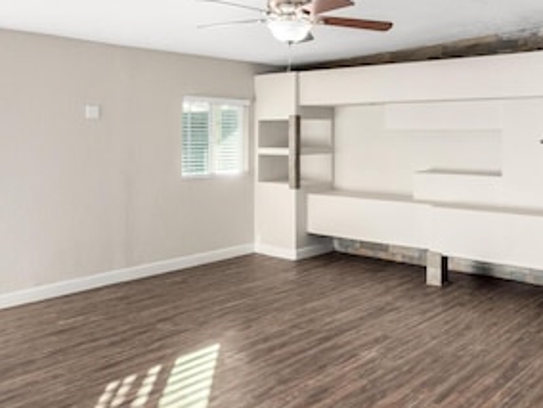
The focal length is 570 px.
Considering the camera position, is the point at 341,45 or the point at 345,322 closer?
the point at 345,322

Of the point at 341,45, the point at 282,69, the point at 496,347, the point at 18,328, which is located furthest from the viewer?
the point at 282,69

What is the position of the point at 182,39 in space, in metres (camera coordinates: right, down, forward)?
(-0.88, -1.68, 5.67)

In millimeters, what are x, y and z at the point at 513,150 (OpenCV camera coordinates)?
(2417, -534, 5388)

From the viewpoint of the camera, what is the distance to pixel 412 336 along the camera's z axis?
179 inches

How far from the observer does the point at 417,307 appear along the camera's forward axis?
17.2 feet

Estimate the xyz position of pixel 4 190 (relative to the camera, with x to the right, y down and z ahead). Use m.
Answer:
(-2.38, -0.16, 5.48)

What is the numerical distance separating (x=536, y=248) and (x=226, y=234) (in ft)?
12.2

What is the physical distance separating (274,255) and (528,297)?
3.18 meters

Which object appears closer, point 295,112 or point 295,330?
point 295,330

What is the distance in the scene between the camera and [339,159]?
7.44 meters

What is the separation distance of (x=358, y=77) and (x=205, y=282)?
2.83 meters

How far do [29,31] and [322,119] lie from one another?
3.59 meters

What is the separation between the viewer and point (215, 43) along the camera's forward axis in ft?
19.3

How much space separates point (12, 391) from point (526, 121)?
4.69m

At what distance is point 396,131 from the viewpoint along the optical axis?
6.77 meters

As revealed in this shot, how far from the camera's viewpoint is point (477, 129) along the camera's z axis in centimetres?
584

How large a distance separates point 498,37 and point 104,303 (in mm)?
4735

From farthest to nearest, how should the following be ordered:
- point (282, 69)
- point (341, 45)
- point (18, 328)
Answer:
point (282, 69) > point (341, 45) > point (18, 328)

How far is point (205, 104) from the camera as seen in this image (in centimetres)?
700

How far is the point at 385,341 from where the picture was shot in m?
4.45

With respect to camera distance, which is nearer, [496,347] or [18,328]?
[496,347]

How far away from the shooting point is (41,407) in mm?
3644
